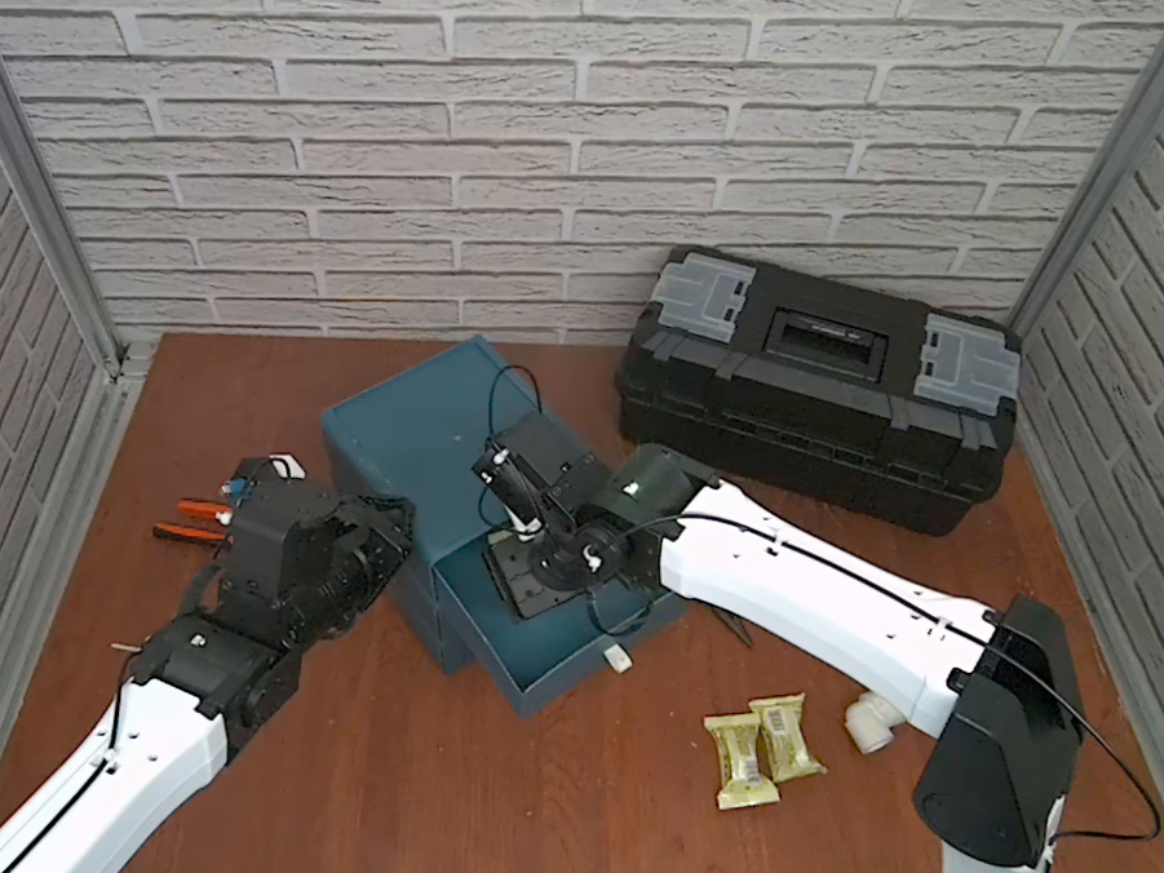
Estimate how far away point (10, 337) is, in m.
1.04
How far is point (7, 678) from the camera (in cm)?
98.3
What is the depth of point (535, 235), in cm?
113.6
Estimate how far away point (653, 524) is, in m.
0.57
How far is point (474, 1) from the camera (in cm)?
91.4
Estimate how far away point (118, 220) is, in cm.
111.6
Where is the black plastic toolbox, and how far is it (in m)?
(832, 389), 0.970 m
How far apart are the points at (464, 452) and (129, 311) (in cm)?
61.4
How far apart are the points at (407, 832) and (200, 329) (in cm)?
71.9
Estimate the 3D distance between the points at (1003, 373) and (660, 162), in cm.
43.1
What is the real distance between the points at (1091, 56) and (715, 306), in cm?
44.6
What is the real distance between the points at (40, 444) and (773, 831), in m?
0.91
